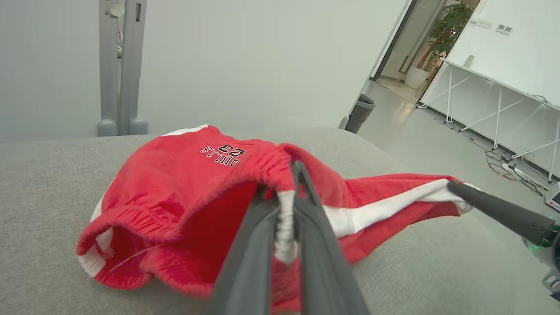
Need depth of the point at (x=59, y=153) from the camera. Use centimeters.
27.2 centimeters
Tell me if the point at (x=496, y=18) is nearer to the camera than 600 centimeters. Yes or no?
yes
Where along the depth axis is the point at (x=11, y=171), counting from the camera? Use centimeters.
23.0 centimeters
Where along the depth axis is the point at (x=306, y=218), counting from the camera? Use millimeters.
74 millimeters
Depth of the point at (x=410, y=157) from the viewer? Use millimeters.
1924 millimeters
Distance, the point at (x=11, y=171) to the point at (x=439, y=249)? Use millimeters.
538 millimeters
